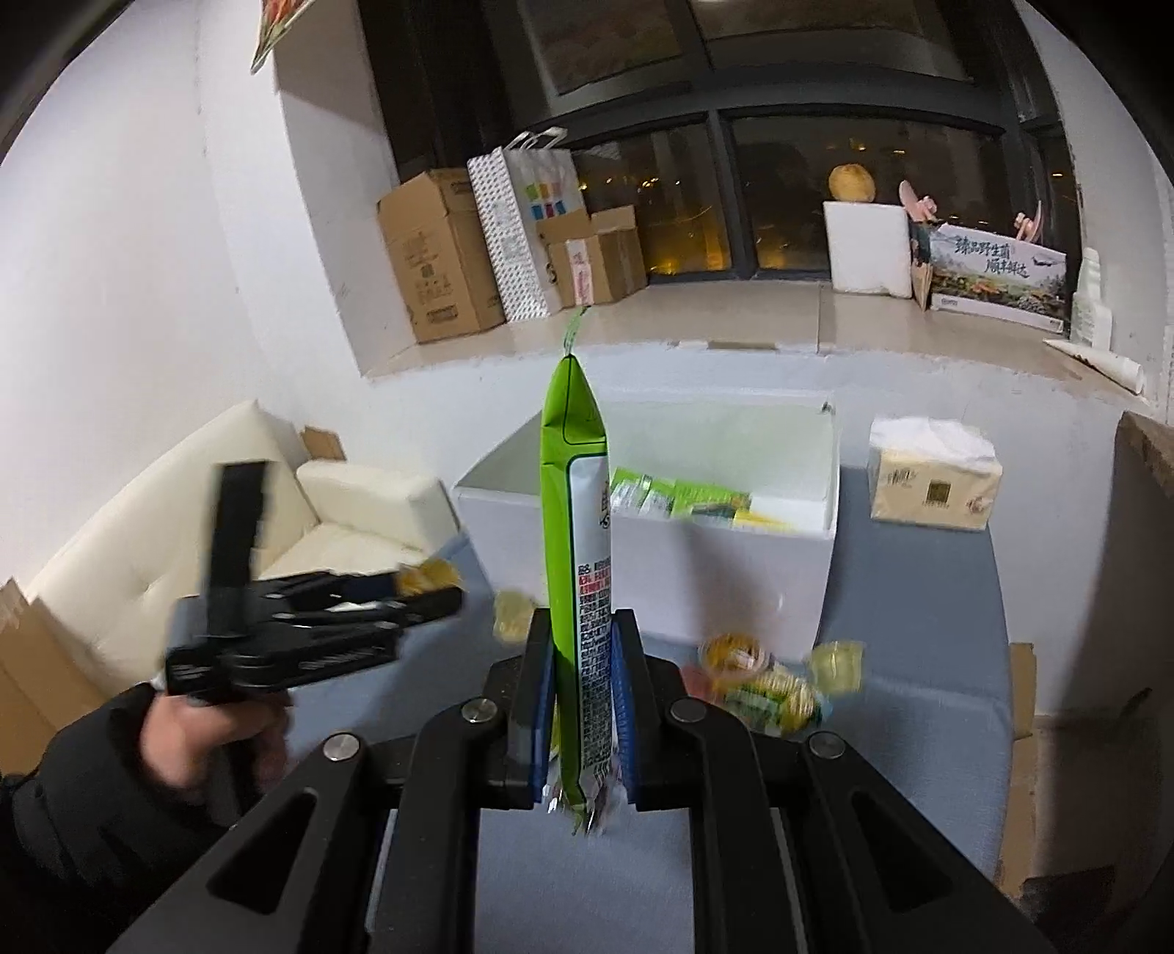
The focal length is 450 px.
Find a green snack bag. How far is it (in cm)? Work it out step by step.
Pixel: (577, 511)
Endpoints: (548, 591), (610, 589)
Apparent size = sqrt((610 - 548)^2 + (591 - 589)^2) = 62 px
Actual size: about 1.4 cm
Distance = focal length * actual size / apparent size = 450 * 1.4 / 62 = 10.2 cm
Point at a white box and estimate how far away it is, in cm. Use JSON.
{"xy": [695, 581], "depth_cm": 28.3}
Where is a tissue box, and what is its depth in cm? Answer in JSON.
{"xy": [931, 472], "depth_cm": 31.6}
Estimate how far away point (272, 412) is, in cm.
118.3
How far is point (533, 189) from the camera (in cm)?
80.2
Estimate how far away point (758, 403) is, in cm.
39.4
